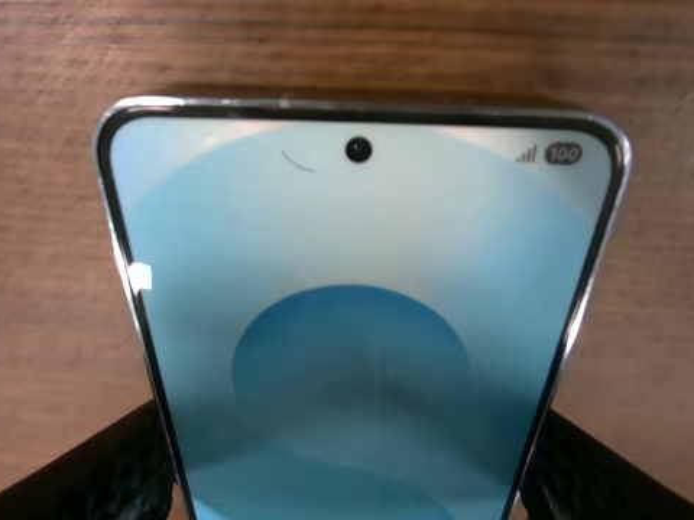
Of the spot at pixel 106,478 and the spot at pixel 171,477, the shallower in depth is the spot at pixel 106,478.
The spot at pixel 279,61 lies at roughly 6.7 centimeters from the camera.
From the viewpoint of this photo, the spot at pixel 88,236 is 8.1 centimeters away.
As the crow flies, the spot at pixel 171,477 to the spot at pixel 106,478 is 2.8 centimeters.
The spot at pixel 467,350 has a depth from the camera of 7.8 centimeters.
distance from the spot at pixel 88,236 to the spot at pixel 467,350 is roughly 6.8 centimeters
